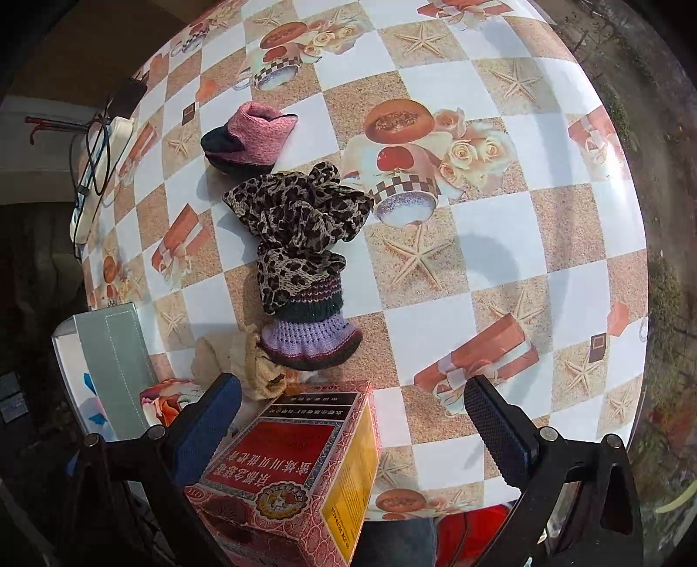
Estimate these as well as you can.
Guess how far the spot at pixel x=318, y=121 is from the lens.
~183 millimeters.
Is the spot at pixel x=495, y=350 or the spot at pixel x=135, y=353 the nearer one?
The spot at pixel x=495, y=350.
What's the distance from my viewpoint to the spot at pixel x=337, y=250?
~198 millimeters.
When you look at this picture and think about how far things are from the camera, which would you say is nearer, the spot at pixel x=287, y=215 or the spot at pixel x=320, y=392?
The spot at pixel x=287, y=215.
Depth of the spot at pixel x=235, y=327 from the viewer?
~232 millimeters.
How far are the spot at pixel x=318, y=121 and the spot at pixel x=235, y=327 from each other?
~195 millimeters.
The spot at pixel x=337, y=250 is how far from the spot at pixel x=135, y=353?
~294 millimeters.
Find the distance between the spot at pixel x=320, y=392 and the spot at pixel x=287, y=215.
~133 millimeters.
